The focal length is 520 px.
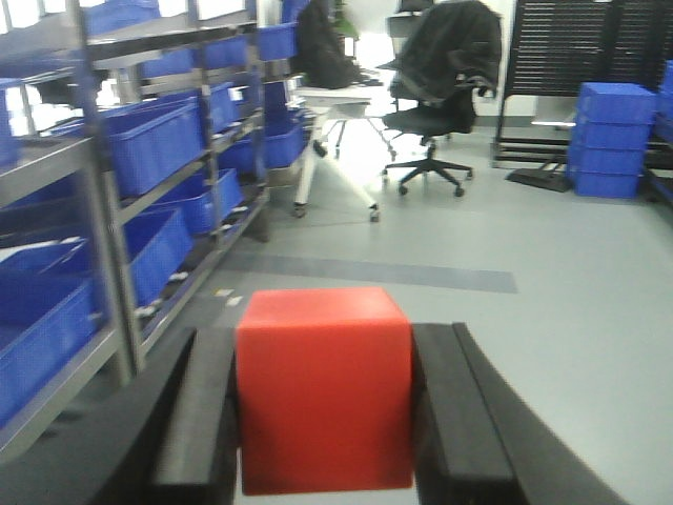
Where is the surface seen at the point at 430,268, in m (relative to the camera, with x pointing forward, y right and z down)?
(2.428, 0.501, 0.180)

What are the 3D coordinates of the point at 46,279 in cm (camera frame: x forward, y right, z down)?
(129.5, -68.4, 12.1)

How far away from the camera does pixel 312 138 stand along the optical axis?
2823 mm

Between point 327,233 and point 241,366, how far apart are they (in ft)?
8.943

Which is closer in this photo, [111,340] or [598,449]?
[111,340]

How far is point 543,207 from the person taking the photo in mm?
3107

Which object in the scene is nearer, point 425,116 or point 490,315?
point 490,315

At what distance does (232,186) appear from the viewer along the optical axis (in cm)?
243.7

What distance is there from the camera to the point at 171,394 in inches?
3.44

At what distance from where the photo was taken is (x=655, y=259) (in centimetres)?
248.8

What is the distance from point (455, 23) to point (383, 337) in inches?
137.12

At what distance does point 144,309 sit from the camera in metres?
1.658

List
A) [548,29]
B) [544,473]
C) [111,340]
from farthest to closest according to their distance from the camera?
[548,29]
[111,340]
[544,473]

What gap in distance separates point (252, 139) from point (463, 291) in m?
1.232

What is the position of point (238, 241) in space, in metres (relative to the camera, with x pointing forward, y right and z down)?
(2.732, -0.449, 0.059)

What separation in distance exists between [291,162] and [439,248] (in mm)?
892

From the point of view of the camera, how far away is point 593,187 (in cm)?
329.8

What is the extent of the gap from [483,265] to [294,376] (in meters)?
2.481

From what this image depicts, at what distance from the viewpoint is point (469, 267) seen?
2431 millimetres

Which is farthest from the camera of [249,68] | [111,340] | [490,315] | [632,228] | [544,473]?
[632,228]

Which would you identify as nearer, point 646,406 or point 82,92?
point 82,92

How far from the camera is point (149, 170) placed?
4.712 feet

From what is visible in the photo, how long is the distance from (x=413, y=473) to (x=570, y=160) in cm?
384.2
